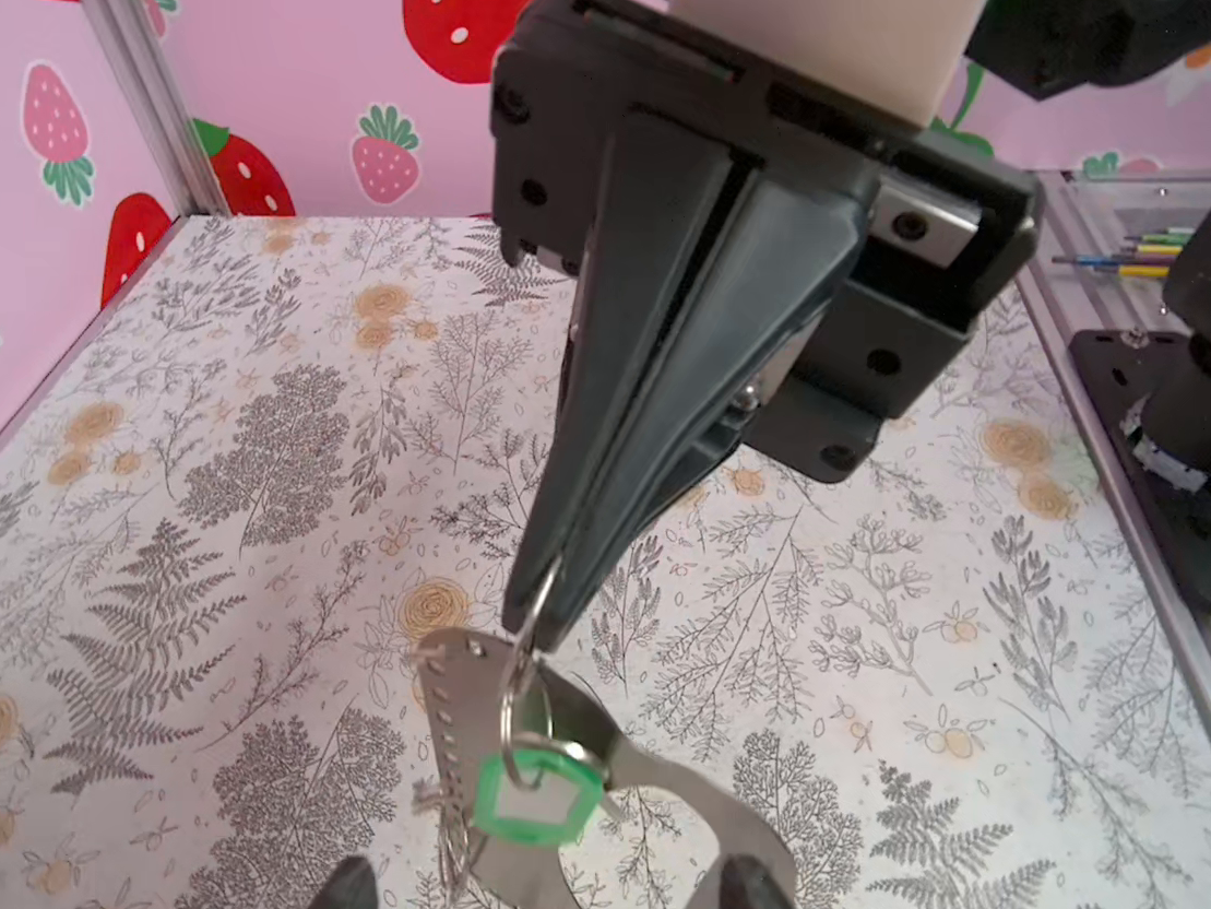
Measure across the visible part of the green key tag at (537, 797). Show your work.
True span: about 2.0 cm
Edge pixels: (478, 788), (597, 806)
Apparent span = sqrt((597 - 478)^2 + (806 - 788)^2) = 120 px
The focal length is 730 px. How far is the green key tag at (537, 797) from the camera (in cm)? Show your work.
Depth = focal length * true span / apparent span = 730 * 2.0 / 120 = 12.2 cm
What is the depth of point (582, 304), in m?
0.121
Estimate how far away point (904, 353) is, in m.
0.147
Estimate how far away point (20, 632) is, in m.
0.414
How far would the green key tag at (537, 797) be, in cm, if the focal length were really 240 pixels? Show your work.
Depth = focal length * true span / apparent span = 240 * 2.0 / 120 = 4.0 cm
